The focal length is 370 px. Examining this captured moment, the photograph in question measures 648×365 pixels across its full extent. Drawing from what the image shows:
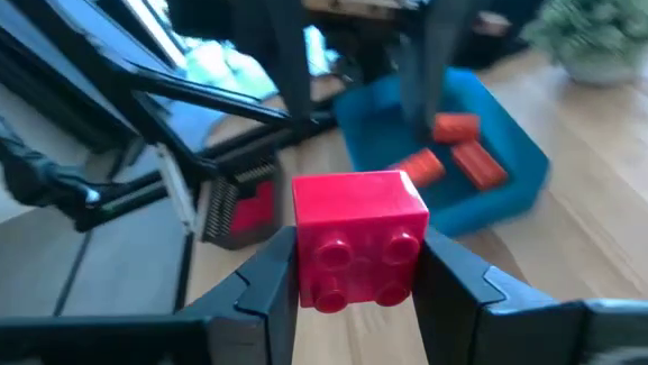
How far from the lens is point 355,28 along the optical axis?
176 millimetres

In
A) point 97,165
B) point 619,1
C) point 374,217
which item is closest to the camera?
point 374,217

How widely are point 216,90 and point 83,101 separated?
2438mm

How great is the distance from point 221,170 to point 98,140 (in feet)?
8.796

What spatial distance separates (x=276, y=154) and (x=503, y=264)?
0.355m

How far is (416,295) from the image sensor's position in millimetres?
95

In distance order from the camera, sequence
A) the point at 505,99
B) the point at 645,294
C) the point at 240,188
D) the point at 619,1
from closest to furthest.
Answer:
the point at 645,294 < the point at 619,1 < the point at 505,99 < the point at 240,188

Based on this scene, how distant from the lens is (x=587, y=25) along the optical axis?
1.295 feet

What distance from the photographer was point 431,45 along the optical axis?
140mm

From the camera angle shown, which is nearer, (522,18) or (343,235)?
(343,235)

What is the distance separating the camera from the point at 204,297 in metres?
0.065

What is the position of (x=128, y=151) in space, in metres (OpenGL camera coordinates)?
(-1.552, 0.249, -2.848)

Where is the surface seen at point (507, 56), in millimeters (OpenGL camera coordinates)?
(285, 196, -567)

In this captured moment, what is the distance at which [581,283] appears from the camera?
33.5 centimetres

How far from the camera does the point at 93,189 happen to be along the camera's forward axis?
27.76 inches

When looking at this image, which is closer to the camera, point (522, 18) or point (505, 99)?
point (522, 18)

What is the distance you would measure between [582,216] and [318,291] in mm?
381

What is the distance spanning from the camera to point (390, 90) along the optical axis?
55.3 centimetres

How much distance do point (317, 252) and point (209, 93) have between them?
50.9 cm

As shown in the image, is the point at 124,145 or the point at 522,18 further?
the point at 124,145

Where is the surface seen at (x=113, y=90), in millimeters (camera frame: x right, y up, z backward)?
(-297, 130, -506)

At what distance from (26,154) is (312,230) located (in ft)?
2.403

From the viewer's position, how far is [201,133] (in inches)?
30.06
